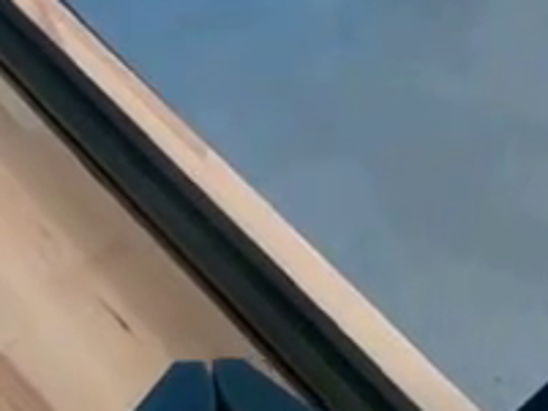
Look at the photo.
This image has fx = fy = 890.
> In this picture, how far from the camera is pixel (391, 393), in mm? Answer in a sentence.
The z-distance from the camera to pixel (391, 393) is 292 mm.
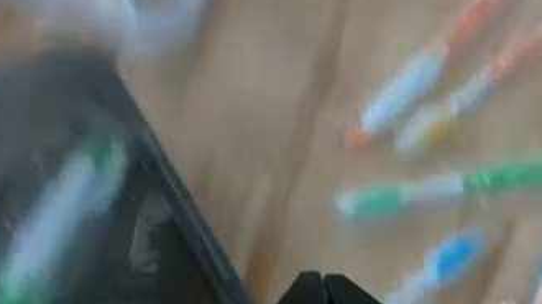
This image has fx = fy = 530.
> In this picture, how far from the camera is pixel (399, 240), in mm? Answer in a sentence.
The z-distance from the camera to pixel (399, 240) is 261 mm.
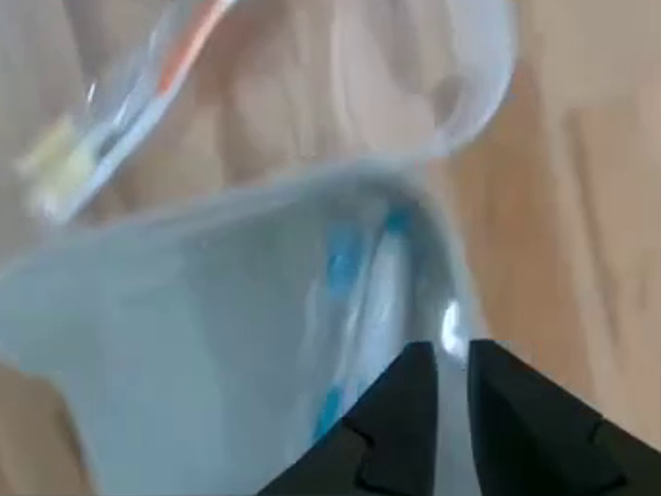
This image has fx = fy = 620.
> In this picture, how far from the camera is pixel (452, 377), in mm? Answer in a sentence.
The z-distance from the camera to pixel (452, 377) is 233 mm.
